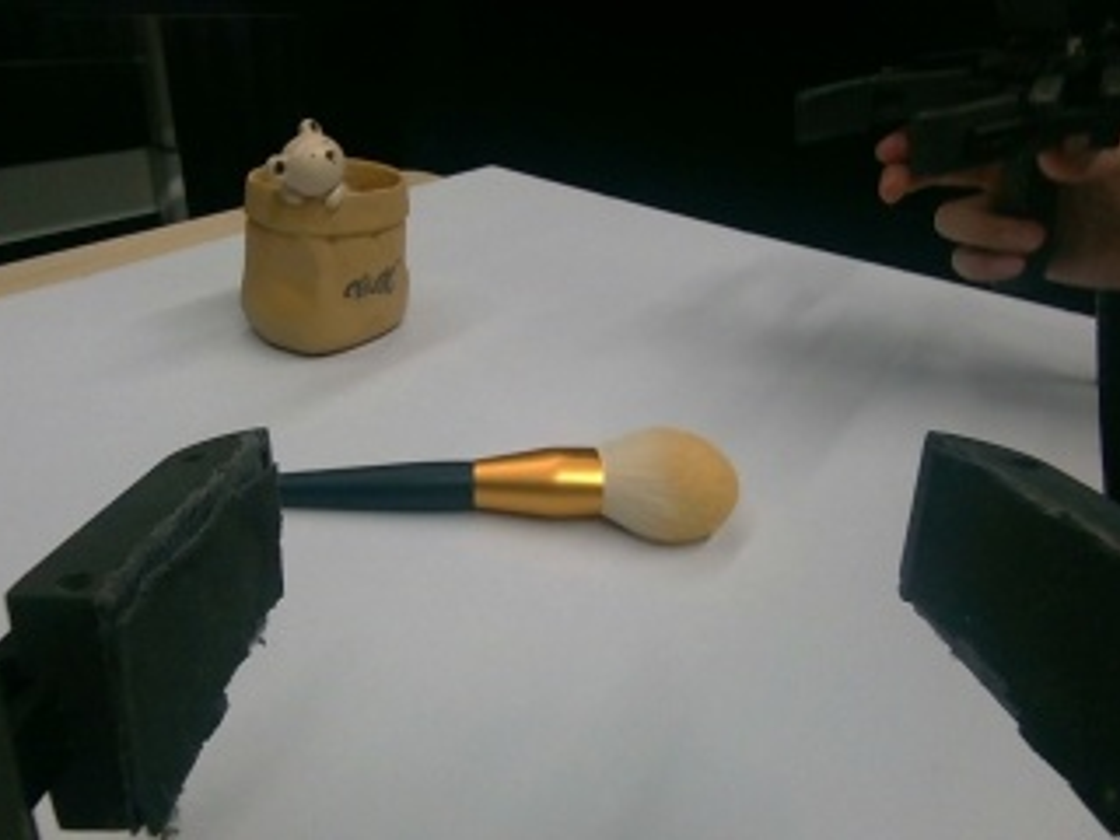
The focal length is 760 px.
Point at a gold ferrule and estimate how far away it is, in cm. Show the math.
Pixel: (544, 481)
Opposite edges: (474, 483), (603, 483)
Apparent span = 603 - 474 = 129 px
Actual span ≈ 4.7 cm
Depth = focal length * actual span / apparent span = 760 * 4.7 / 129 = 27.7 cm
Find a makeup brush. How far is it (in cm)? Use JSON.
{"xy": [652, 481], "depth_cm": 26.9}
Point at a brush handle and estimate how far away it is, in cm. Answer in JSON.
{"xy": [428, 484], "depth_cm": 27.5}
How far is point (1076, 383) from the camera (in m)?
0.436
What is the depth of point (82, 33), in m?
1.475
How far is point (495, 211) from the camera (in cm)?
59.1
